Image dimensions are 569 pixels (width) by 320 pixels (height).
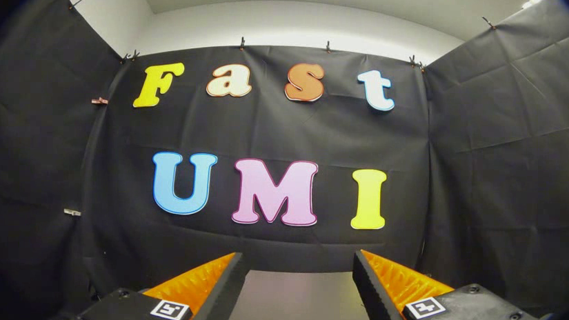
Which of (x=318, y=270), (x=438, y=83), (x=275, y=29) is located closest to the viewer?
(x=318, y=270)

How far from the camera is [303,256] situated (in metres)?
0.864

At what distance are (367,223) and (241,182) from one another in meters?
0.585

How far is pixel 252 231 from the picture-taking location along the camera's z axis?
89.2 centimetres

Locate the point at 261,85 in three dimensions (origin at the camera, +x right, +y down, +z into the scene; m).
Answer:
(-0.126, -0.439, 1.109)

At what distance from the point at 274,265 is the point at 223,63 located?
1.219m

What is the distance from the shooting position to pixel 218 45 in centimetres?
122.8

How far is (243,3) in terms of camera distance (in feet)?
6.340

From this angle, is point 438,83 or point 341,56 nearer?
point 438,83

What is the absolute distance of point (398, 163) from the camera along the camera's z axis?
97.4 cm

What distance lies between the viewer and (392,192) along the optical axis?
3.076 feet

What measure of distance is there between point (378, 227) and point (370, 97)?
737 millimetres

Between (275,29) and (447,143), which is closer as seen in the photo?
(447,143)

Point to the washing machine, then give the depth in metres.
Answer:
(298, 301), 0.367 metres

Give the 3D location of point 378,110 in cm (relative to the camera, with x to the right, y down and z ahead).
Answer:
(47.1, -29.4, 105.0)

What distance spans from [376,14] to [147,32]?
265.2 centimetres

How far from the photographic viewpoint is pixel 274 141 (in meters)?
1.019

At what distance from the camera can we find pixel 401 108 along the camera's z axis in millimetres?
1047
